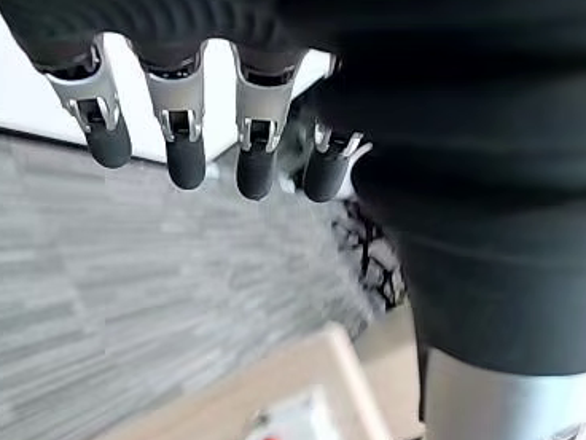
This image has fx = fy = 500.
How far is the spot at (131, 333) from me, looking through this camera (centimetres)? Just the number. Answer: 125.7
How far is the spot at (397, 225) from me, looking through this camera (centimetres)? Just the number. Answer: 6.6
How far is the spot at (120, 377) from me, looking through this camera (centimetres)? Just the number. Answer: 113.2
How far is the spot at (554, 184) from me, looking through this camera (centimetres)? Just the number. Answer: 5.4
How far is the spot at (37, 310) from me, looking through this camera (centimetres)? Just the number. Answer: 102.6
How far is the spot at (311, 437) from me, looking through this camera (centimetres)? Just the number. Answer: 21.7
